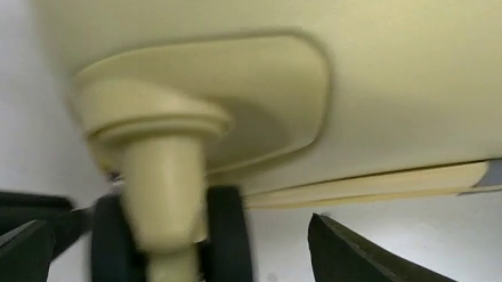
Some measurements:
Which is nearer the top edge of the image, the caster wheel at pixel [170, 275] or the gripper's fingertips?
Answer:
The gripper's fingertips are closer to the top edge than the caster wheel at pixel [170, 275].
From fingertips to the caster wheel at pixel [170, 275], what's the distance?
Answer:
My estimate: 19 mm.
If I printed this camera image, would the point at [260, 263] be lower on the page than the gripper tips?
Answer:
Yes.
